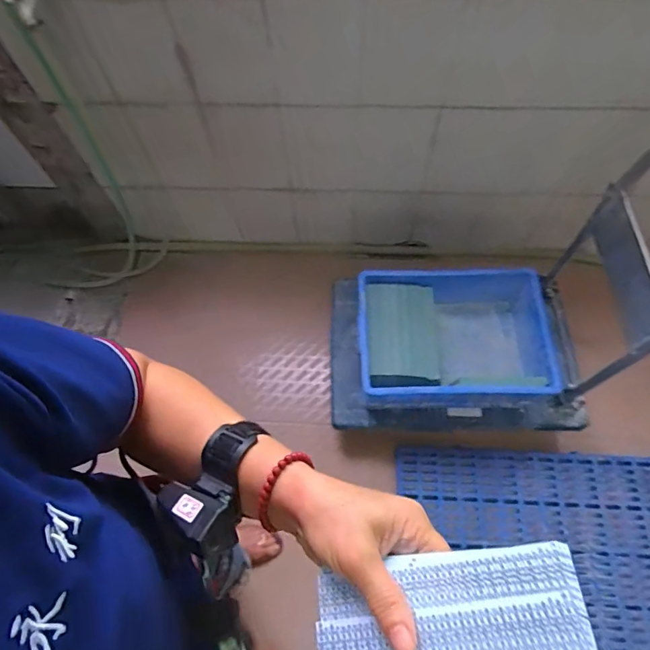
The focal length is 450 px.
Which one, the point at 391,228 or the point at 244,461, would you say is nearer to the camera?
the point at 244,461

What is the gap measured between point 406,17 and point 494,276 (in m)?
0.637

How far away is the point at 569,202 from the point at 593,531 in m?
0.913

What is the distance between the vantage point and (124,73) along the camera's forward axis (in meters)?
0.985

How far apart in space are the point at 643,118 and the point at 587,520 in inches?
40.40

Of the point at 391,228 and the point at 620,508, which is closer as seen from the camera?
the point at 620,508

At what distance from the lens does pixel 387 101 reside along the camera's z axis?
3.585ft

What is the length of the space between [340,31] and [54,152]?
863mm

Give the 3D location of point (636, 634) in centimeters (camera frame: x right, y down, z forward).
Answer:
(74.7, 74.0, 107.0)

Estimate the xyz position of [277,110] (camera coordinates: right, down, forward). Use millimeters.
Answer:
(-116, -522, 1089)

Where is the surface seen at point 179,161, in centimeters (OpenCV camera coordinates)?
(-40.2, -45.0, 123.3)

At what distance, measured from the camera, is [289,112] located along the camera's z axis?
3.599 ft

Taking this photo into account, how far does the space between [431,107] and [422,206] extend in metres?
0.340

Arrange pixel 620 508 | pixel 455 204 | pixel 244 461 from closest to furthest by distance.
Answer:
pixel 244 461 < pixel 620 508 < pixel 455 204

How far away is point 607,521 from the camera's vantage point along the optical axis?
45.88 inches

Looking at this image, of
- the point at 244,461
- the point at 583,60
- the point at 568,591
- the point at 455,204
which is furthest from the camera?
the point at 455,204

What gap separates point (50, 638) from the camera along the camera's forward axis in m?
0.201

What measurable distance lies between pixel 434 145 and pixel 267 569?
1.210 meters

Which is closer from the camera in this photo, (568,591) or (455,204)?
(568,591)

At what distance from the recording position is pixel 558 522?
1.178 meters

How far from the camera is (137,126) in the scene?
1.134 metres

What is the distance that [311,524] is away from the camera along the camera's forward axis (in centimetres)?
28.2

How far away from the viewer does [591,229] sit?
1.075m
